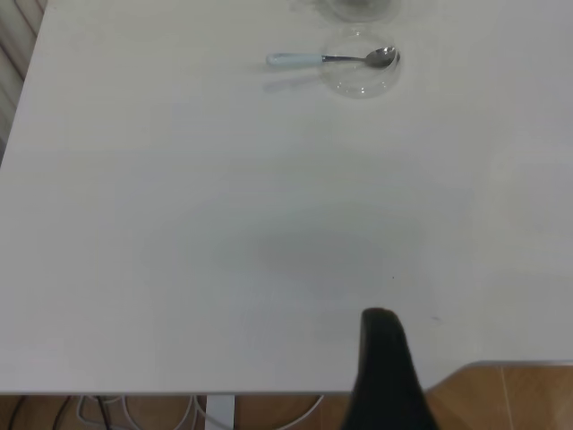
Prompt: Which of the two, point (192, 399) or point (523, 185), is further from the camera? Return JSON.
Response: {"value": "point (192, 399)"}

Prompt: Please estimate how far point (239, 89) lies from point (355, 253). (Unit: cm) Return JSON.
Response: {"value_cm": 22}

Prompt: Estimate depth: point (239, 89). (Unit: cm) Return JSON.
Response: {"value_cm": 58}

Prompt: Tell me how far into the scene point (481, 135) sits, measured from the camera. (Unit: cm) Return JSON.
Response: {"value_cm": 54}

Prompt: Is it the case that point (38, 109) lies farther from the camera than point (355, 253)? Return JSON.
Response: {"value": true}

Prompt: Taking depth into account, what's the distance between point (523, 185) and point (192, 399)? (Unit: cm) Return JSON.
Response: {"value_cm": 85}

